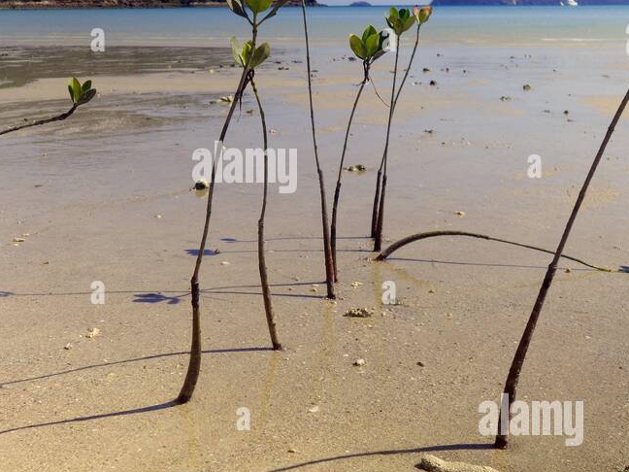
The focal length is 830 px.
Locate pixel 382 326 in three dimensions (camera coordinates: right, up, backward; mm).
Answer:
(374, -504, -4705)

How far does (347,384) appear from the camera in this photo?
3.98 m

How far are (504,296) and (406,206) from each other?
226 centimetres

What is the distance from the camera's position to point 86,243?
608 cm

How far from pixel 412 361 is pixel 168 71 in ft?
58.0

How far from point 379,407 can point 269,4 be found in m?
1.80

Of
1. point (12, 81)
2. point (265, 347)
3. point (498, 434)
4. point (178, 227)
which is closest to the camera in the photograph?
point (498, 434)

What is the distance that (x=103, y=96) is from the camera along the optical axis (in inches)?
607

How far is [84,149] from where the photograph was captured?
32.5 ft

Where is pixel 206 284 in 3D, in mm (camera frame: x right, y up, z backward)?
(-695, -306, -5291)

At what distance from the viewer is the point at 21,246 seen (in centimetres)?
590

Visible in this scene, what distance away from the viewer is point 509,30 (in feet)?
167

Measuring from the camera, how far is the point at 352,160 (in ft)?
31.1

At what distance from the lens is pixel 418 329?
4.68 metres

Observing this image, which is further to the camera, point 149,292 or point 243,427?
point 149,292

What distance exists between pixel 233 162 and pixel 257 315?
491cm

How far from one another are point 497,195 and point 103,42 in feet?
90.9

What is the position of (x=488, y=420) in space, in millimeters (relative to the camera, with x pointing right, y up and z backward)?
(734, -780, -3641)

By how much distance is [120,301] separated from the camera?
16.2 ft

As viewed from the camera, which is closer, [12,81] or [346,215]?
[346,215]

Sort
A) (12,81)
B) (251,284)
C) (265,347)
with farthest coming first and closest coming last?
1. (12,81)
2. (251,284)
3. (265,347)

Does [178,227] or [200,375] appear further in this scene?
[178,227]

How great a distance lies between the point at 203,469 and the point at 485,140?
327 inches
